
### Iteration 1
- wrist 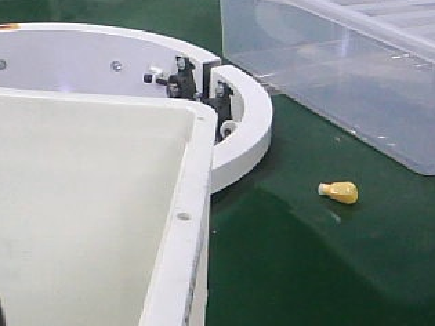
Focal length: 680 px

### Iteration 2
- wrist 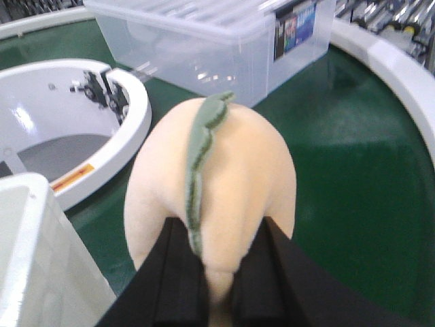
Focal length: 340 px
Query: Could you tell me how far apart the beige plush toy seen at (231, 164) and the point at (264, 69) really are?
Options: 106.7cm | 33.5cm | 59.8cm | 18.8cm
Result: 59.8cm
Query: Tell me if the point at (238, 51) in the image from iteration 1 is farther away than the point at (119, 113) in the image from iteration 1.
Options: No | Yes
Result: Yes
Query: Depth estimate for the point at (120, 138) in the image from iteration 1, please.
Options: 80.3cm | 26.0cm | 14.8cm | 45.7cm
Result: 45.7cm
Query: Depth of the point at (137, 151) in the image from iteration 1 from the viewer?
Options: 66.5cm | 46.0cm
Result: 46.0cm
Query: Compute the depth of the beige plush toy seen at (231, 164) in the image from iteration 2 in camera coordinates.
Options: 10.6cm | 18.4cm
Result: 10.6cm
